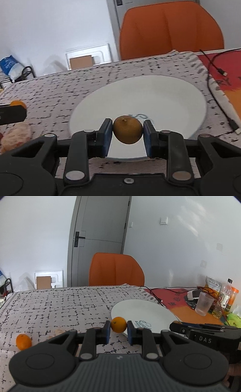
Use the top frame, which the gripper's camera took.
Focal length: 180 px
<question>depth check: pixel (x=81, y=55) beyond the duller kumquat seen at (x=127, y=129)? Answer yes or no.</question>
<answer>yes</answer>
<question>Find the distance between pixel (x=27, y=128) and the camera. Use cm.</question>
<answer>approximately 31.9 centimetres</answer>
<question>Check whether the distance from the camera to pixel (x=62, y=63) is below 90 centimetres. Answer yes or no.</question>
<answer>no</answer>
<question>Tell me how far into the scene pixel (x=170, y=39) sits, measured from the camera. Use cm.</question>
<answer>approximately 79.0 centimetres</answer>
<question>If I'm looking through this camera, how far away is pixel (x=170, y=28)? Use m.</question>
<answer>approximately 0.779 metres</answer>
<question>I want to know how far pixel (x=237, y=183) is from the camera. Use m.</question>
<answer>approximately 0.047 metres</answer>
